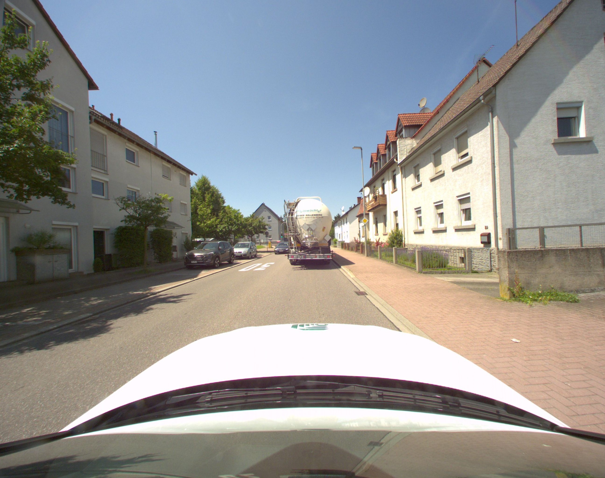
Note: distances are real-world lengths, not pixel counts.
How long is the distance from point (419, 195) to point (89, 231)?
18772 mm

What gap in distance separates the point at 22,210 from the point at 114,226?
537 centimetres

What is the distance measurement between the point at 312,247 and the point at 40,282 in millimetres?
12122

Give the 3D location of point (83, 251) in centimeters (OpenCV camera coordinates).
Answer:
(-1100, 66, 1115)

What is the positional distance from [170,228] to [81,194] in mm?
8033

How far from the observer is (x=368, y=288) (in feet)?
22.7

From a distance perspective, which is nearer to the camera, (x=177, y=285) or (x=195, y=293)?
(x=195, y=293)

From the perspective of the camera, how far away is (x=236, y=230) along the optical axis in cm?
2515

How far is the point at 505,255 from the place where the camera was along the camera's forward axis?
4.94m

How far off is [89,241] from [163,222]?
11.3 ft

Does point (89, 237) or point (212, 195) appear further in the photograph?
point (212, 195)

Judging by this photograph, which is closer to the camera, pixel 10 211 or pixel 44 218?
pixel 10 211

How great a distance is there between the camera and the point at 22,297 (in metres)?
6.45

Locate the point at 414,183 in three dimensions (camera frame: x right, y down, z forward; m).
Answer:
(7.37, -3.65, 15.45)

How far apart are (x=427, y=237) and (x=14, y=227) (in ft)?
63.2

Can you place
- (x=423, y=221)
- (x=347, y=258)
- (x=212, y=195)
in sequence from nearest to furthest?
(x=423, y=221)
(x=347, y=258)
(x=212, y=195)

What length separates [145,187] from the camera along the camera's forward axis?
16.4 meters

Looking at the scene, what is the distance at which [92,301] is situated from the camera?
6.32 m

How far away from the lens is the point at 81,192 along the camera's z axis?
36.6ft

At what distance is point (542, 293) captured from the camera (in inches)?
189

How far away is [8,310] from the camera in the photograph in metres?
5.60

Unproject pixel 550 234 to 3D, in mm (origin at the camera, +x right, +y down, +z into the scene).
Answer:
(9042, -98, 8393)

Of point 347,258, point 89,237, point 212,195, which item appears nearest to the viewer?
point 89,237
